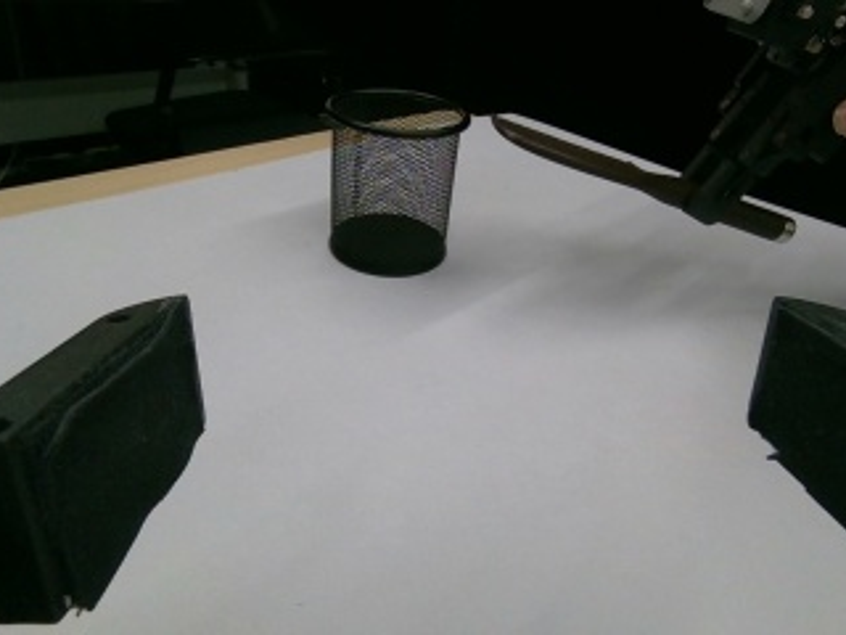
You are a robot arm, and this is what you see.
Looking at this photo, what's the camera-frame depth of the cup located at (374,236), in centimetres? about 36.5 centimetres
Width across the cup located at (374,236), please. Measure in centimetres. about 7.5 centimetres
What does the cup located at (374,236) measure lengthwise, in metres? about 0.128 metres
